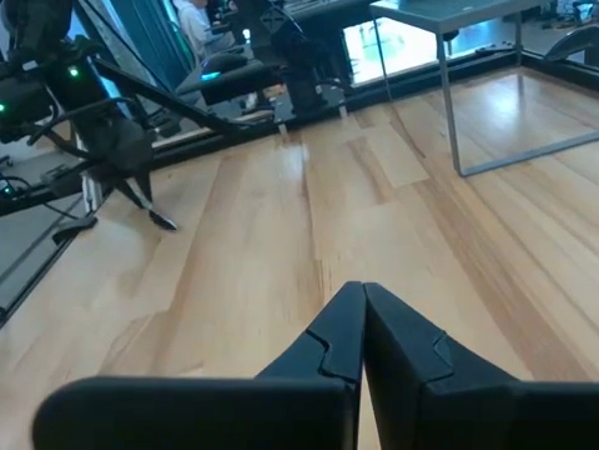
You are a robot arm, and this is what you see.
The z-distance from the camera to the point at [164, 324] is 0.355 m.
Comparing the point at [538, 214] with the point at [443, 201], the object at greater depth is the point at [443, 201].
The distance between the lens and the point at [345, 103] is 0.675 m.
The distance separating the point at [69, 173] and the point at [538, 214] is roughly 0.526 m.
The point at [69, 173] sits 0.521 m from the camera.
